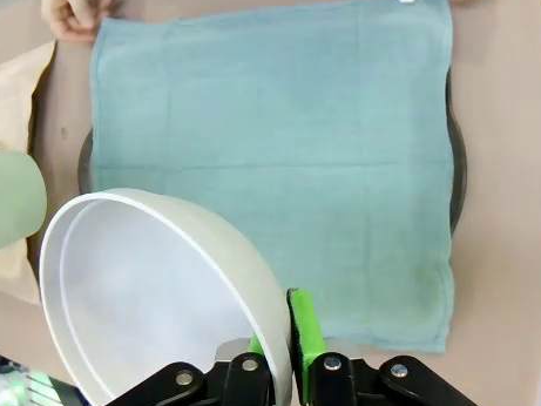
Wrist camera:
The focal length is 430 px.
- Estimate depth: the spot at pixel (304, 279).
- 422 mm
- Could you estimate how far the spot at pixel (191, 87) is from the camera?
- 456 mm
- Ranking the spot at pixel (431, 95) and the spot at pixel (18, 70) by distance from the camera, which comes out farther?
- the spot at pixel (18, 70)
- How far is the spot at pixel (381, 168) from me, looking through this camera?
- 395 mm
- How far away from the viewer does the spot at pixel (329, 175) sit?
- 410 mm
